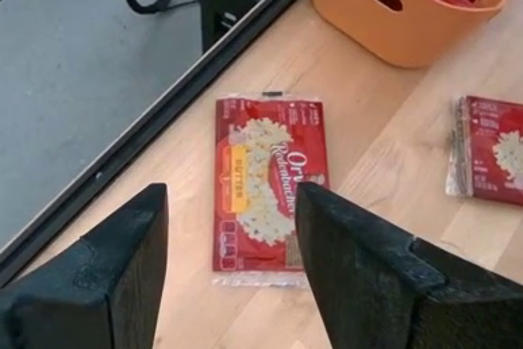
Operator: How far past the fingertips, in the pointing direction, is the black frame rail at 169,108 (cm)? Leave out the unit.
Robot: 30.5
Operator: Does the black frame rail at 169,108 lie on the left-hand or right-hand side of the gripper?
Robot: left
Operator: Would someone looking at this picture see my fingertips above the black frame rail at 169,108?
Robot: no
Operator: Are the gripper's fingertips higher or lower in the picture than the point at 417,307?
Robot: higher
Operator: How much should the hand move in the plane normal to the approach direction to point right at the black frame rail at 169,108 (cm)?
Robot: 4.0 to the left and 7.3 down
